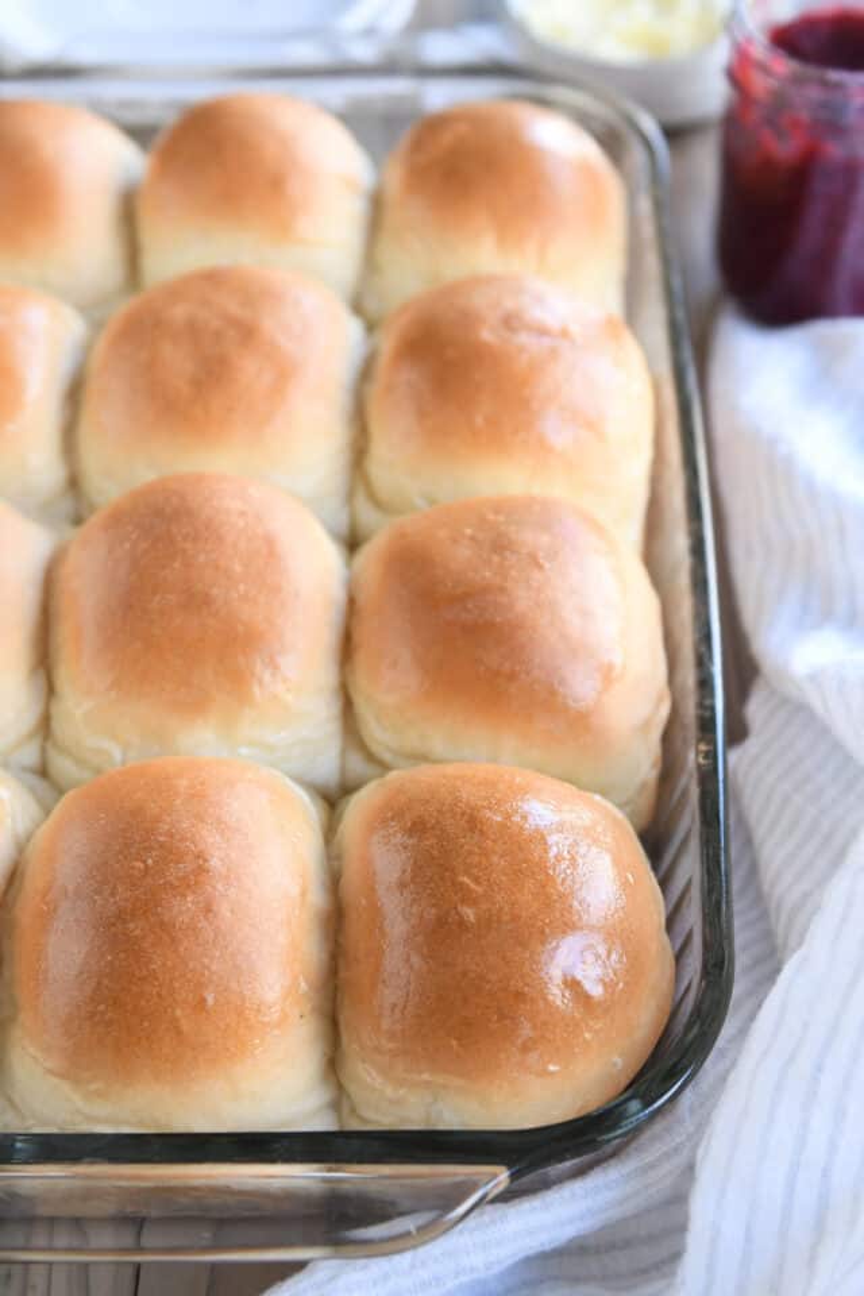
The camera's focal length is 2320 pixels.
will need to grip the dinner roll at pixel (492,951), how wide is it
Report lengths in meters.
0.073 m.

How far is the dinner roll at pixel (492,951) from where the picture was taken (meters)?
0.465 m.

